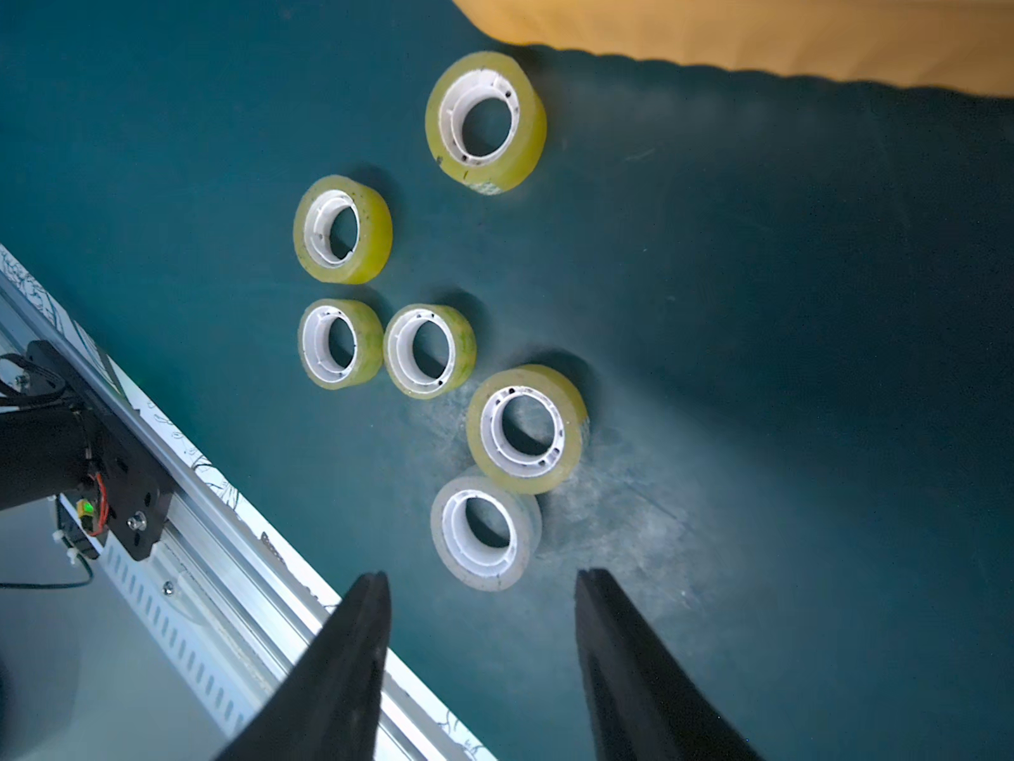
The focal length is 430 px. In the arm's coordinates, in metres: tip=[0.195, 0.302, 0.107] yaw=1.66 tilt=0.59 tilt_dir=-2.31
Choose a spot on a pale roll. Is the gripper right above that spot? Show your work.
Pale roll: at (485, 531)
Where the gripper would land: (566, 487)
Offset right in the picture ≈ -0.037 m
Offset up in the picture ≈ -0.025 m
Picture right, in the arm's axes = (cos(yaw), sin(yaw)) = (cos(1.66), sin(1.66)) = (-0.089, 0.996)
Picture up, in the arm's axes = (-sin(yaw), cos(yaw)) = (-0.996, -0.089)
Move = offset right · picture right + offset up · picture up = -0.037 · (-0.089, 0.996) + (-0.025) · (-0.996, -0.089) = (0.028, -0.035) m
Goal = tip + move = (0.195, 0.302) + (0.028, -0.035) = (0.223, 0.267) m
Distance to move = √(0.028² + (-0.035)²) = 0.045 m
Lined up (within 0.02 m)? 0.045 ≥ 0.02, so no
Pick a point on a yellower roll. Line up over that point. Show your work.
Yellower roll: at (527, 429)
Where the gripper would land: (566, 487)
Offset right in the picture ≈ -0.017 m
Offset up in the picture ≈ 0.022 m
Picture right, in the arm's axes = (cos(yaw), sin(yaw)) = (cos(1.66), sin(1.66)) = (-0.089, 0.996)
Picture up, in the arm's axes = (-sin(yaw), cos(yaw)) = (-0.996, -0.089)
Move = offset right · picture right + offset up · picture up = -0.017 · (-0.089, 0.996) + 0.022 · (-0.996, -0.089) = (-0.020, -0.019) m
Goal = tip + move = (0.195, 0.302) + (-0.020, -0.019) = (0.175, 0.283) m
Distance to move = √((-0.020)² + (-0.019)²) = 0.028 m
Already lined up (within 0.02 m)? 0.028 ≥ 0.02, so no
